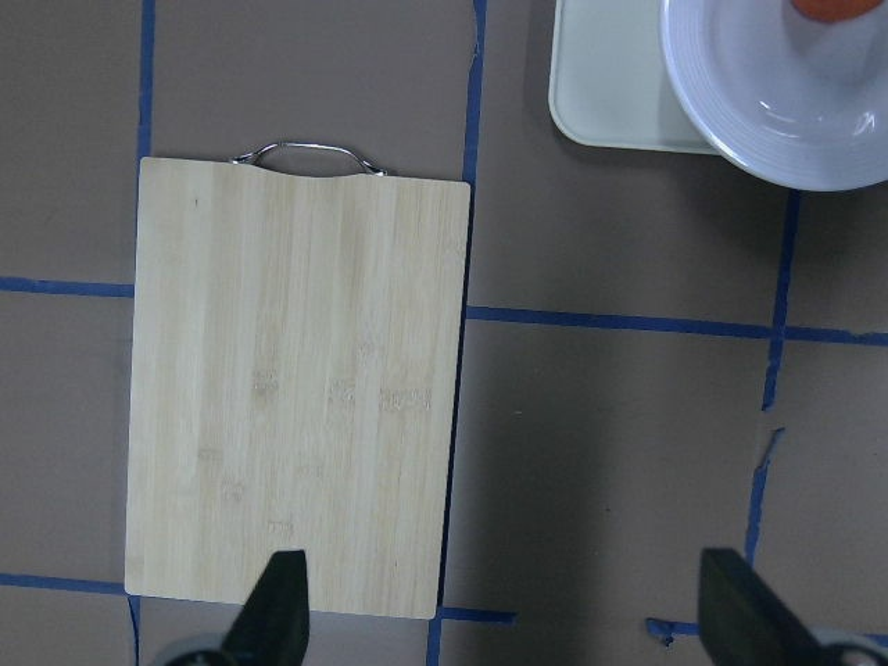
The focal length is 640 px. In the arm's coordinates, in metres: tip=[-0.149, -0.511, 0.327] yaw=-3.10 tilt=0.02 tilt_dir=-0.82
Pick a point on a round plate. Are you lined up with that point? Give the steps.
Round plate: at (781, 89)
Spot straight below the gripper: (470, 371)
Gap right in the picture ≈ 0.227 m
Gap up in the picture ≈ 0.208 m
Picture right, in the arm's axes = (cos(yaw), sin(yaw)) = (cos(-3.10), sin(-3.10)) = (-0.999, -0.042)
Picture up, in the arm's axes = (-sin(yaw), cos(yaw)) = (0.042, -0.999)
Move = gap right × picture right + gap up × picture up = 0.227 × (-0.999, -0.042) + 0.208 × (0.042, -0.999) = (-0.218, -0.217) m
New position = tip + move = (-0.149, -0.511) + (-0.218, -0.217) = (-0.367, -0.728) m
Length of the move = √((-0.218)² + (-0.217)²) = 0.308 m
Lined up (within 0.02 m)? 0.308 ≥ 0.02, so no
